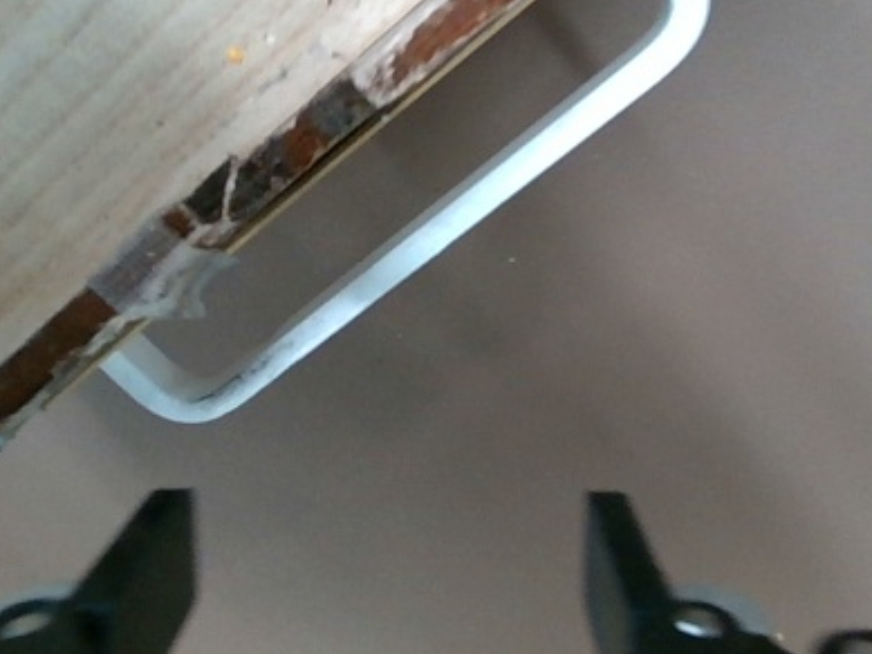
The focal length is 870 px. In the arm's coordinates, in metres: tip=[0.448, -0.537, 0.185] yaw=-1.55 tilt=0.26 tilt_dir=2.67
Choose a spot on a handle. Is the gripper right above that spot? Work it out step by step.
Handle: at (135, 366)
Going straight down, the gripper lands at: (476, 214)
Error right in the image ≈ -0.073 m
Error up in the image ≈ 0.008 m, ignoring height (the point only appears below the landing spot because of the viewpoint)
Image right, in the arm's axes = (cos(yaw), sin(yaw)) = (cos(-1.55), sin(-1.55)) = (0.021, -1.000)
Image up, in the arm's axes = (-sin(yaw), cos(yaw)) = (1.000, 0.021)
Move = error right × image right + error up × image up = -0.073 × (0.021, -1.000) + 0.008 × (1.000, 0.021) = (0.006, 0.073) m
Target = tip + move = (0.448, -0.537) + (0.006, 0.073) = (0.454, -0.464) m
Length of the move = √(0.006² + 0.073²) = 0.073 m
Lined up (within 0.02 m)? 0.073 ≥ 0.02, so no
